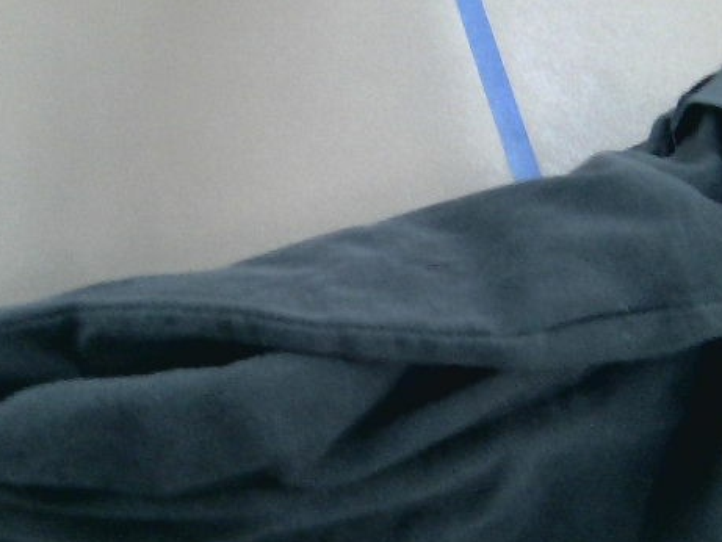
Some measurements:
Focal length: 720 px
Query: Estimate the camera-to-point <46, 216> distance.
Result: Approx. 0.290 metres.
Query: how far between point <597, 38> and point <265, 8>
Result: Approx. 0.141 metres.
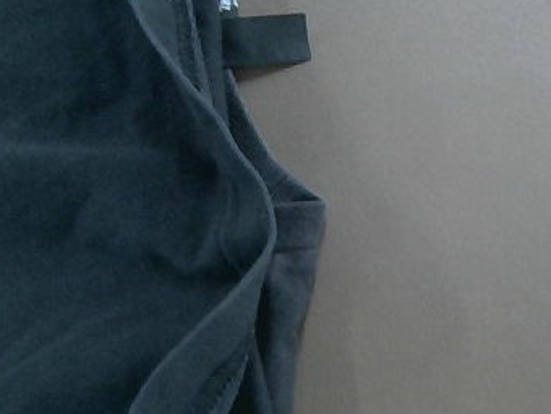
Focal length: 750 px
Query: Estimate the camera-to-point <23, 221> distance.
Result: Approx. 0.259 metres.
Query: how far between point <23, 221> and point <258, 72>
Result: Approx. 0.094 metres.
